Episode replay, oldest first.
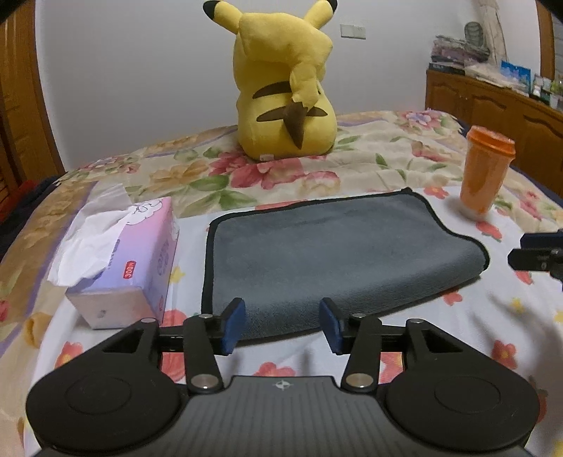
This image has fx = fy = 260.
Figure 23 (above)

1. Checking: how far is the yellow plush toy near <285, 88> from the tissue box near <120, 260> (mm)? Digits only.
464
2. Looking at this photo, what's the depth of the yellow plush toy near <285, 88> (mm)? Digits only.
481
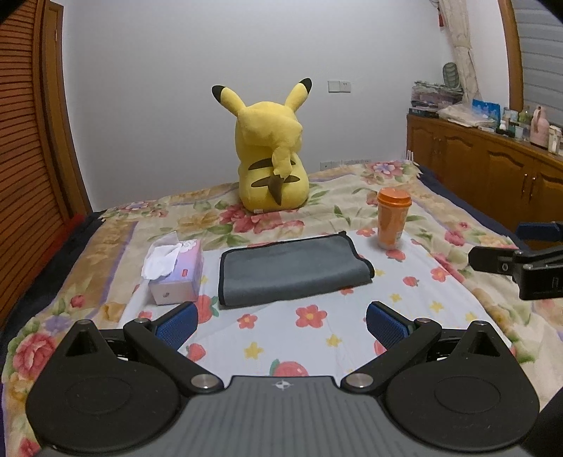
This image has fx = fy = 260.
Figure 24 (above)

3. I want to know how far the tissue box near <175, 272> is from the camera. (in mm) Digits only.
472
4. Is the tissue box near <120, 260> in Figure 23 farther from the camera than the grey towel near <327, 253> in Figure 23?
no
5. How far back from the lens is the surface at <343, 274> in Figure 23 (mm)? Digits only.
240
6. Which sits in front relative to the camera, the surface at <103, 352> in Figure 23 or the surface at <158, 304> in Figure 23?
surface at <103, 352> in Figure 23
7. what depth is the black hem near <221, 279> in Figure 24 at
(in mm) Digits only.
517
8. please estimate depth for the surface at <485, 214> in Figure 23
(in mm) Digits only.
319
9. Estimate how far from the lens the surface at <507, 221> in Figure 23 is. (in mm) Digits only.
325
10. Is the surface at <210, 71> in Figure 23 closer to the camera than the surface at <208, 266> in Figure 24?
no
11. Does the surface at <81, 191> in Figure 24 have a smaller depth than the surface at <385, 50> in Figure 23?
no
